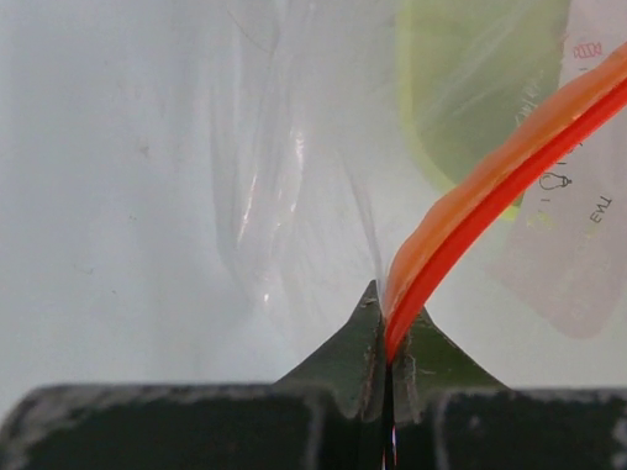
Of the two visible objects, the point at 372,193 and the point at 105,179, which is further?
the point at 105,179

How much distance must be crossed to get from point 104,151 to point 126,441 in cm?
37.4

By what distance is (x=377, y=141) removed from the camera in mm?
347

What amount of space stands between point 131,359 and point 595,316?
0.320 meters

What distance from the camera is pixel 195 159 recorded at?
37.0 cm

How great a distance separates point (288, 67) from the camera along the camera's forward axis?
35.2 centimetres

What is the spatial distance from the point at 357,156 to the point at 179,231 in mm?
131

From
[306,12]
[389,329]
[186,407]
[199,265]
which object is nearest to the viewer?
[186,407]

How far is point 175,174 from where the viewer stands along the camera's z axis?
1.224ft

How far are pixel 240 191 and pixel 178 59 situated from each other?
95 mm

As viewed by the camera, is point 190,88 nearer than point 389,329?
No

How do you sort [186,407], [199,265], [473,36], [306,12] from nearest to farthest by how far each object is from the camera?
[186,407] < [473,36] < [306,12] < [199,265]

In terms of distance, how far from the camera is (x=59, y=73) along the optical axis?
38.0 centimetres

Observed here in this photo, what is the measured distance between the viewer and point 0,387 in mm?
411

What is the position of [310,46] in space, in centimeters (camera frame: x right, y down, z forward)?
(-0.1, -12.3, 34.8)

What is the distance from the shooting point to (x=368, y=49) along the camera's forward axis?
34.1 cm

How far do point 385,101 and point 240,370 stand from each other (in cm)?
20.8

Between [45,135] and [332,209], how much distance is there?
200 millimetres

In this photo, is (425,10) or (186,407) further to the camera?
(425,10)

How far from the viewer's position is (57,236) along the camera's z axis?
0.392 meters

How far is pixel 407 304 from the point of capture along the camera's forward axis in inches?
4.39

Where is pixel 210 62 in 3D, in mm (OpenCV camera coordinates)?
(-66, -114, 361)

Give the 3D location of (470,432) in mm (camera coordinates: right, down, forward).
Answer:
(10, 12, 32)
